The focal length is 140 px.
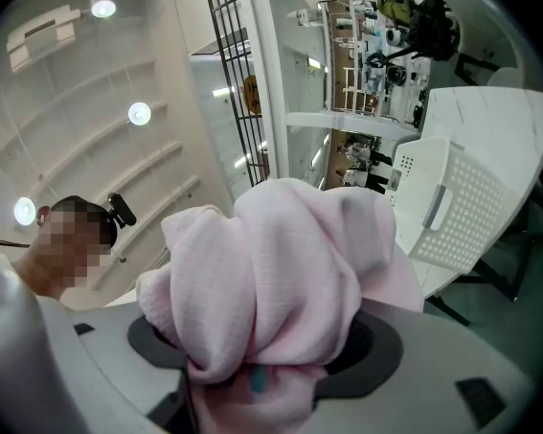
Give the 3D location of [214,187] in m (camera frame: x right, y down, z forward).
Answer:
(-2.306, -1.210, 5.500)

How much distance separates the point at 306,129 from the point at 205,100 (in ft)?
12.16

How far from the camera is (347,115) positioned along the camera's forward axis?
6.727 ft

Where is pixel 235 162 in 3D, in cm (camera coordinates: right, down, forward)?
(-170.6, -261.1, 650.8)

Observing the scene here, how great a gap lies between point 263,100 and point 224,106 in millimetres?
3702

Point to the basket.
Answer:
(437,213)

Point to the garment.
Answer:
(280, 263)

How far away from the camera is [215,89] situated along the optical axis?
4099 millimetres

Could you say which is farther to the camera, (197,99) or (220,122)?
(220,122)

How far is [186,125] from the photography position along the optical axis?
3.75m

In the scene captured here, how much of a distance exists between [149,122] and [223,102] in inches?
112.87

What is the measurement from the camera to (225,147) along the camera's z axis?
5.73 meters

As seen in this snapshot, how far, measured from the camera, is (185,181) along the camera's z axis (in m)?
5.06

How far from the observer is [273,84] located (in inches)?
83.55

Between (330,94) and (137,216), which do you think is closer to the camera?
(330,94)

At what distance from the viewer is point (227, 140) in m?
5.67

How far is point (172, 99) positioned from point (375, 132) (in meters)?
5.35

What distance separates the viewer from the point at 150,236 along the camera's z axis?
4.17 m

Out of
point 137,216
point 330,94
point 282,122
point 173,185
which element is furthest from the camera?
point 173,185
